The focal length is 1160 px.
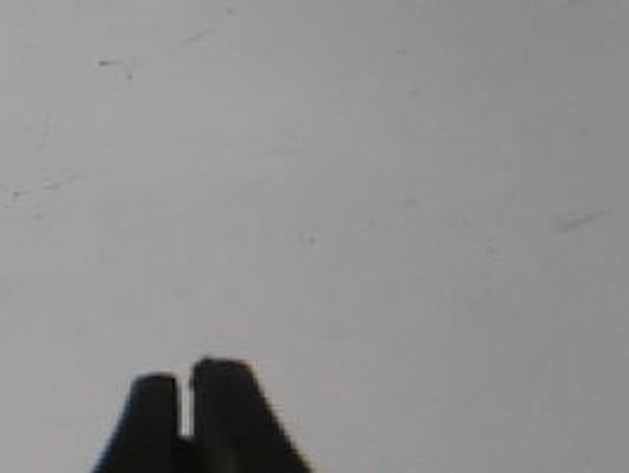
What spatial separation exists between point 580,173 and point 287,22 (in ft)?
0.357

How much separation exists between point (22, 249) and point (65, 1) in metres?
0.095

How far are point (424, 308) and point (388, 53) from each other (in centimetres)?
9.2

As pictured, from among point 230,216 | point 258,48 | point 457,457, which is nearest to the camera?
point 457,457

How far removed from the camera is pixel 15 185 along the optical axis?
370mm

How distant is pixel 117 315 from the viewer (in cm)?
35.5

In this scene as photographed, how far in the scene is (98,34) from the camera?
0.395 meters

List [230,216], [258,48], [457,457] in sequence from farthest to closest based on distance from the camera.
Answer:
[258,48]
[230,216]
[457,457]

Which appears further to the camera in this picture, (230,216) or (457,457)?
(230,216)

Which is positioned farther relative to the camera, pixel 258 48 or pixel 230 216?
pixel 258 48

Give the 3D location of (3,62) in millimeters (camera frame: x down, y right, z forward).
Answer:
(-59, -106, 388)

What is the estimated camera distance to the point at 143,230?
1.203 ft

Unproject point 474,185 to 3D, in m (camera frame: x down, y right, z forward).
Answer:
(-0.017, 0.051, 0.380)

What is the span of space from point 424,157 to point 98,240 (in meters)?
0.109

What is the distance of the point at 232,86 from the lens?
0.390 metres

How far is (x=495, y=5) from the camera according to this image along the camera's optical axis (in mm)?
409

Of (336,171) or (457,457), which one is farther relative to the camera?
(336,171)

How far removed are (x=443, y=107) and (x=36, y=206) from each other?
0.452 ft

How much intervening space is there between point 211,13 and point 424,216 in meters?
0.103

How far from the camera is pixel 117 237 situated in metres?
0.365

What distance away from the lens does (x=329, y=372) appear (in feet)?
1.157

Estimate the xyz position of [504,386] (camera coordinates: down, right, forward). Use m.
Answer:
(0.043, 0.055, 0.354)

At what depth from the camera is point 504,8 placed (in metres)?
0.409
